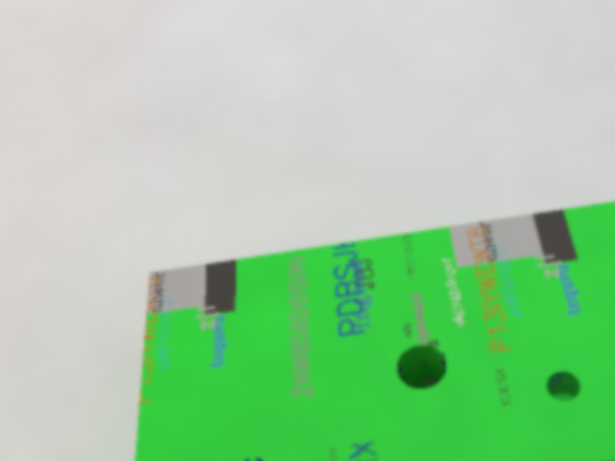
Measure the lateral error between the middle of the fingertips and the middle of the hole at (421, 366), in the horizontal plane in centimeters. 9.7 centimetres
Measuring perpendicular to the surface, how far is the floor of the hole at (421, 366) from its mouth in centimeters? 1.8 centimetres
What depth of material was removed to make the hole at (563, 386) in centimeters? 0.6 centimetres
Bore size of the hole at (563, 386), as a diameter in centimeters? 0.9 centimetres
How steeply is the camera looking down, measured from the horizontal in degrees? 50°
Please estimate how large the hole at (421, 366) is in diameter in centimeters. 1.4 centimetres
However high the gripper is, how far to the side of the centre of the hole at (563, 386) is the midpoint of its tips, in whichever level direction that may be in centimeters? 9.2 centimetres
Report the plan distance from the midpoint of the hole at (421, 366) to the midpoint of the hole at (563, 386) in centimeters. 3.8 centimetres
